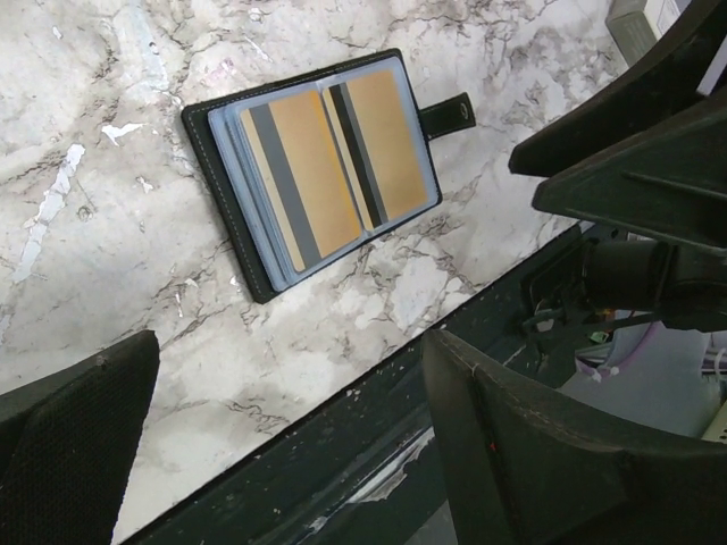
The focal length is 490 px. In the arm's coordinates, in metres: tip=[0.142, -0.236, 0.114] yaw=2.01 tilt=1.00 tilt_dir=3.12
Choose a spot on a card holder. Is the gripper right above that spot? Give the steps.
Card holder: at (310, 148)
Going straight down, the gripper lands at: (169, 312)
Offset right in the picture ≈ 0.072 m
Offset up in the picture ≈ 0.085 m
Picture right, in the arm's axes = (cos(yaw), sin(yaw)) = (cos(2.01), sin(2.01)) = (-0.425, 0.905)
Picture up, in the arm's axes = (-sin(yaw), cos(yaw)) = (-0.905, -0.425)
Move = offset right × picture right + offset up × picture up = 0.072 × (-0.425, 0.905) + 0.085 × (-0.905, -0.425) = (-0.108, 0.029) m
Goal = tip + move = (0.142, -0.236) + (-0.108, 0.029) = (0.034, -0.207) m
Length of the move = √((-0.108)² + 0.029²) = 0.112 m
Lined up (within 0.02 m)? 0.112 ≥ 0.02, so no
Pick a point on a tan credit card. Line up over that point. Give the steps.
Tan credit card: at (286, 131)
Going straight down, the gripper lands at: (169, 312)
Offset right in the picture ≈ 0.056 m
Offset up in the picture ≈ 0.092 m
Picture right, in the arm's axes = (cos(yaw), sin(yaw)) = (cos(2.01), sin(2.01)) = (-0.425, 0.905)
Picture up, in the arm's axes = (-sin(yaw), cos(yaw)) = (-0.905, -0.425)
Move = offset right × picture right + offset up × picture up = 0.056 × (-0.425, 0.905) + 0.092 × (-0.905, -0.425) = (-0.107, 0.012) m
Goal = tip + move = (0.142, -0.236) + (-0.107, 0.012) = (0.035, -0.224) m
Length of the move = √((-0.107)² + 0.012²) = 0.108 m
Already lined up (within 0.02 m)? 0.108 ≥ 0.02, so no
